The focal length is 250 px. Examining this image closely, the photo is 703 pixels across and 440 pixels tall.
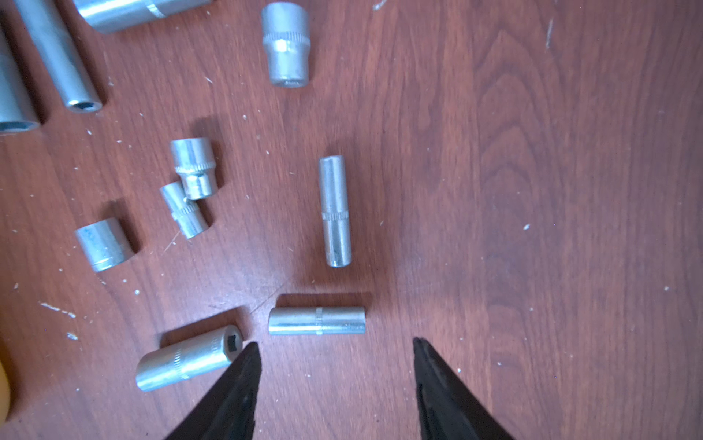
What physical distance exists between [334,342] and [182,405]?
3.68 inches

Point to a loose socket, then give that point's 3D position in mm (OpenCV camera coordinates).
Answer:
(316,321), at (-12, 45, 115)

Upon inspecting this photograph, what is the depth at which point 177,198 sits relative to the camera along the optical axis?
10.6 cm

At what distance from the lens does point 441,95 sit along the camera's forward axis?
104mm

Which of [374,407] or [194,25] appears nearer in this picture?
[194,25]

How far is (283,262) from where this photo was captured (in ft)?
0.392

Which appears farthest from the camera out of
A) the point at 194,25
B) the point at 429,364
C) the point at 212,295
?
the point at 212,295

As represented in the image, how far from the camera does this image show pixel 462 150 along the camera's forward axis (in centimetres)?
10.8

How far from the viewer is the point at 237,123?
0.354ft

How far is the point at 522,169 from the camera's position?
10.9cm

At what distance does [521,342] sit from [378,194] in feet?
0.335

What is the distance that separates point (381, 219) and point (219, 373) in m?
0.115

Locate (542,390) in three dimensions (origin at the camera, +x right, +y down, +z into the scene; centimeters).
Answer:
(10.6, 8.5, 13.0)

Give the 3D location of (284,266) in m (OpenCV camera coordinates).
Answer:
(-0.028, 0.022, 0.120)

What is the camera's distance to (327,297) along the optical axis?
12.2 cm

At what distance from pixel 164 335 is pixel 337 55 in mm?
153

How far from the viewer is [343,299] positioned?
12.2 centimetres
